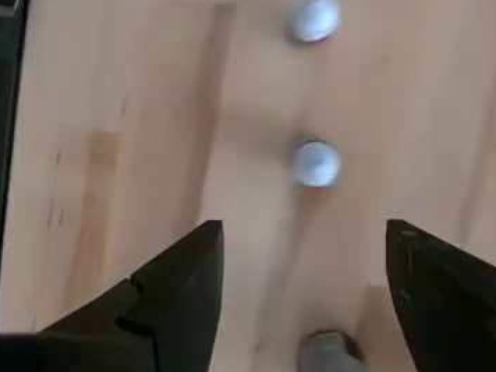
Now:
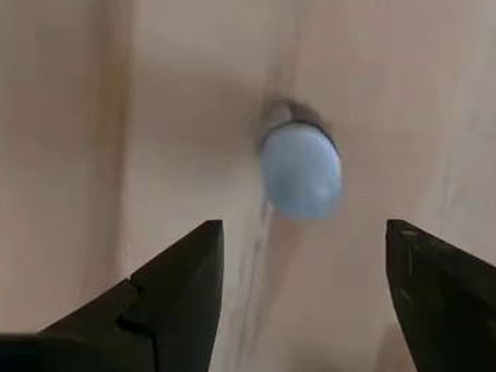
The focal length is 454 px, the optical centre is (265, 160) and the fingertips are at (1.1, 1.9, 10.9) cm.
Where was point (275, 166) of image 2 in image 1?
[302, 165]
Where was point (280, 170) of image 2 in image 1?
[305, 167]
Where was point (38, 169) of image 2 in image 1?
[153, 168]
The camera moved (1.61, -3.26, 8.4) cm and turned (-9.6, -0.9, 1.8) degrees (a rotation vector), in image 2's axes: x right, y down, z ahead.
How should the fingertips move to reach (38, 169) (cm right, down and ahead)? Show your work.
In image 1: (153, 168)
Lens distortion: small
With the camera's turn undone = (153, 168) rotated by (9.6, 0.9, -1.8) degrees = (159, 95)
Disparity in x = 159 - 38 = 121 px
Pixels from centre = 159 - 265 = -106 px
Depth = (focal length * move right - pixels from centre * move ahead) / disparity = (454 * 1.61 - (-106) * 8.4) / 121 = (730.94 - (-890.4)) / 121 = 1621.34 / 121 = 13.4 cm
Right of the camera = (x - centre x) * depth / focal length = (38 - 265) * 13.4 / 454 = -6.7 cm
Down from the camera = (y - centre y) * depth / focal length = (169 - 160) * 13.4 / 454 = 0.3 cm
From the fingertips = (right, down, depth) - fingertips = (-6.7, 0.3, 13.4) - (1.1, 1.9, 10.9) = (-7.8, -1.6, 2.5) cm
Would the fingertips close on that exact spot? no
